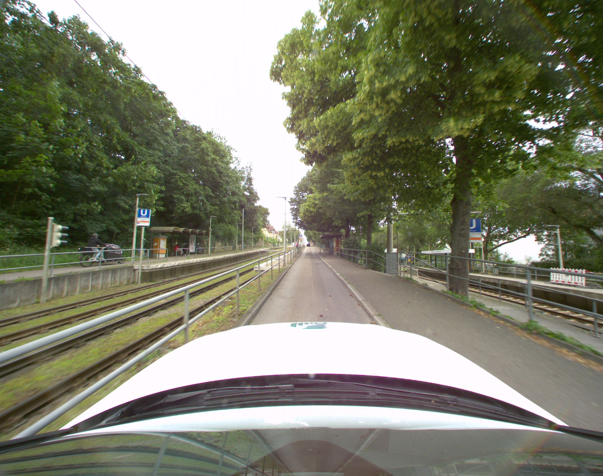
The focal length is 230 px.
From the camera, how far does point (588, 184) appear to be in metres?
18.1

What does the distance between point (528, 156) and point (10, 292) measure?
15.4 metres

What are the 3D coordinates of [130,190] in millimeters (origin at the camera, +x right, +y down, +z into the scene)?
(-12923, -3339, 16601)

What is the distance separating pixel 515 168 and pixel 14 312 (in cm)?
1465

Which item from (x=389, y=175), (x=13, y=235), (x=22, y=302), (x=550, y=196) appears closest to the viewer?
(x=389, y=175)

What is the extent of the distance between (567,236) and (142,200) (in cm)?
4720

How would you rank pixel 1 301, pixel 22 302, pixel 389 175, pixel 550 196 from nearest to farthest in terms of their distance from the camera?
1. pixel 389 175
2. pixel 1 301
3. pixel 22 302
4. pixel 550 196

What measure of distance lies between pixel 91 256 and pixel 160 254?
790 cm

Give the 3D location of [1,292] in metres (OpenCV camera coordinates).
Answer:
(-9.87, 1.80, 7.32)

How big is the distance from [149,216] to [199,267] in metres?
7.60

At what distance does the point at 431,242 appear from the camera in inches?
2475

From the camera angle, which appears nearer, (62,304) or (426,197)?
(426,197)

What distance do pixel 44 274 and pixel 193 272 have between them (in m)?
9.99

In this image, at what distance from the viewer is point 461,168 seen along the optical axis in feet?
18.1

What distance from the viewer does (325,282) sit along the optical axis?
26.3 feet

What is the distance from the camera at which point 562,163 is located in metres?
6.29

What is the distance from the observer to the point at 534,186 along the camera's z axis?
73.1ft

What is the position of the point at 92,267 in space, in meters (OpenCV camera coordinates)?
(-11.29, 1.61, 11.98)

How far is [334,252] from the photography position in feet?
89.8

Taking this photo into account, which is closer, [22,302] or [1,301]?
[1,301]

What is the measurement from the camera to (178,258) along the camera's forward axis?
20.3 metres

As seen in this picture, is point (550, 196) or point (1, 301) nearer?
point (1, 301)

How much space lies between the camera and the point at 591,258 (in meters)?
24.2
